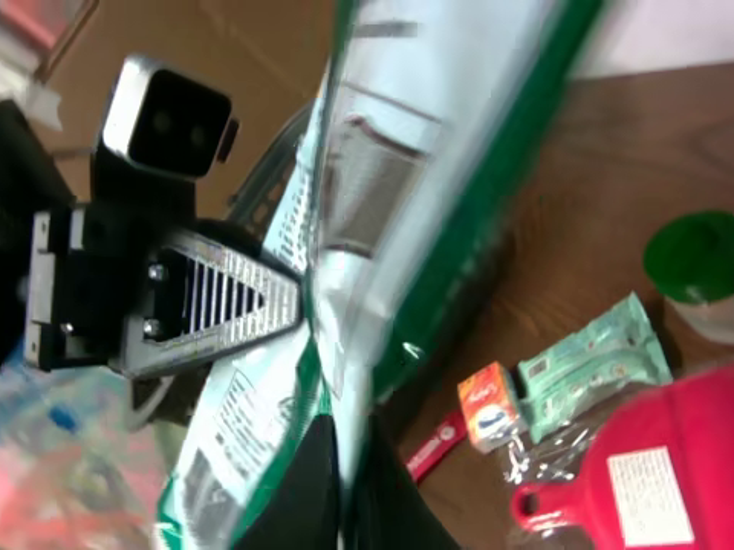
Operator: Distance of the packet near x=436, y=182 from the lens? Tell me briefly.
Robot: Roughly 7.8 centimeters.
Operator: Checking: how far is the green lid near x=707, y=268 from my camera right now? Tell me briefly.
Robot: About 34.2 centimeters.
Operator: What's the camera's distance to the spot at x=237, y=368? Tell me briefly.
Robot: Depth: 17.6 centimeters.
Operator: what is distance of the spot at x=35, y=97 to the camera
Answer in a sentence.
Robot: The camera is 79.0 centimeters from the spot at x=35, y=97.
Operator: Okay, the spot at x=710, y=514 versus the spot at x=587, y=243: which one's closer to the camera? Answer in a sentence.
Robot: That would be the spot at x=710, y=514.
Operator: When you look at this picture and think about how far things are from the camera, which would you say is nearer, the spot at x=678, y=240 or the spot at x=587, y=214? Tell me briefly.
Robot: the spot at x=678, y=240
